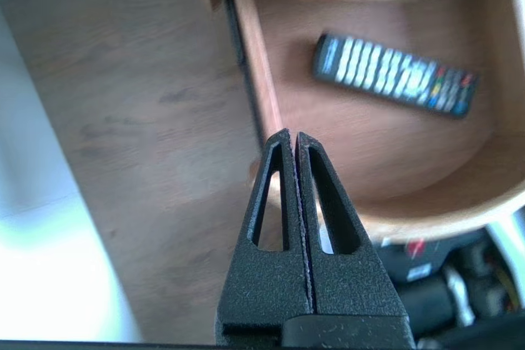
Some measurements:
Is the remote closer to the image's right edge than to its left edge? yes
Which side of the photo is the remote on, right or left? right
